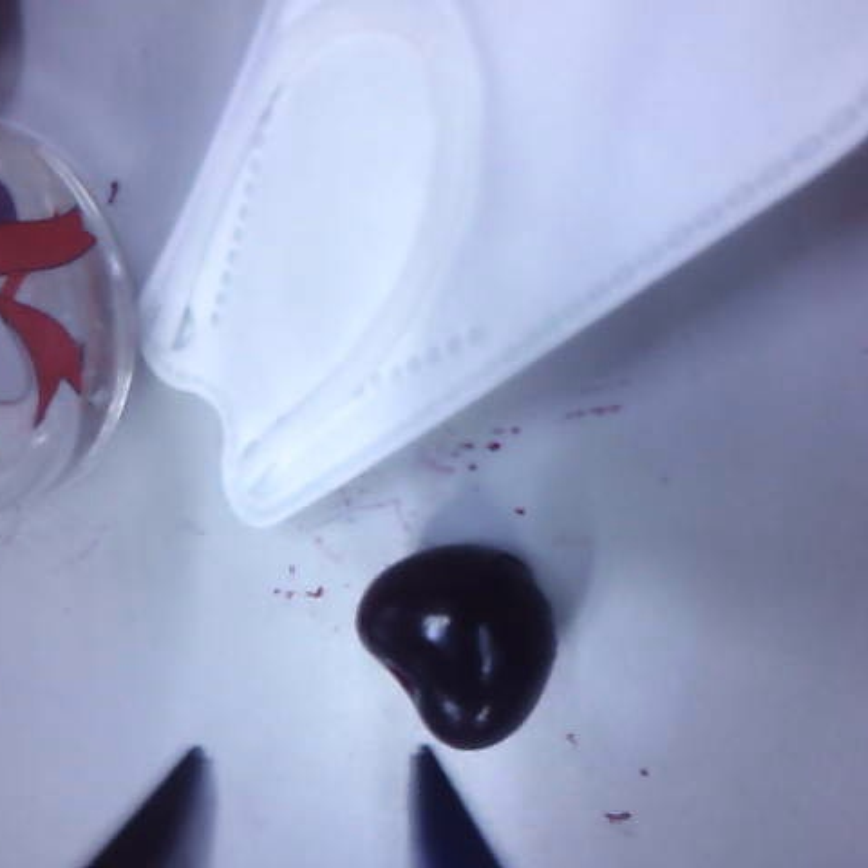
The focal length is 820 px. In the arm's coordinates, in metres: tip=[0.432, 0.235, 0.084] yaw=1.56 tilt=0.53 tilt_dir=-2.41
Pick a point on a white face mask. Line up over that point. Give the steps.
White face mask: at (523, 201)
Spot straight below the gripper: (401, 654)
Offset right in the image ≈ 0.017 m
Offset up in the image ≈ 0.064 m
Image right, in the arm's axes = (cos(yaw), sin(yaw)) = (cos(1.56), sin(1.56)) = (0.011, 1.000)
Image up, in the arm's axes = (-sin(yaw), cos(yaw)) = (-1.000, 0.011)
Move = offset right × image right + offset up × image up = 0.017 × (0.011, 1.000) + 0.064 × (-1.000, 0.011) = (-0.064, 0.018) m
New position = tip + move = (0.432, 0.235) + (-0.064, 0.018) = (0.368, 0.253) m
Length of the move = √((-0.064)² + 0.018²) = 0.066 m
Lined up before moving (within 0.02 m)? 0.066 ≥ 0.02, so no
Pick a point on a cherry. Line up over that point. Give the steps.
Cherry: at (460, 641)
Spot straight below the gripper: (401, 654)
Offset right in the image ≈ 0.009 m
Offset up in the image ≈ 0.004 m
Image right, in the arm's axes = (cos(yaw), sin(yaw)) = (cos(1.56), sin(1.56)) = (0.011, 1.000)
Image up, in the arm's axes = (-sin(yaw), cos(yaw)) = (-1.000, 0.011)
Move = offset right × image right + offset up × image up = 0.009 × (0.011, 1.000) + 0.004 × (-1.000, 0.011) = (-0.004, 0.009) m
New position = tip + move = (0.432, 0.235) + (-0.004, 0.009) = (0.428, 0.244) m
Length of the move = √((-0.004)² + 0.009²) = 0.010 m
Lined up before moving (within 0.02 m)? 0.010 < 0.02, so yes
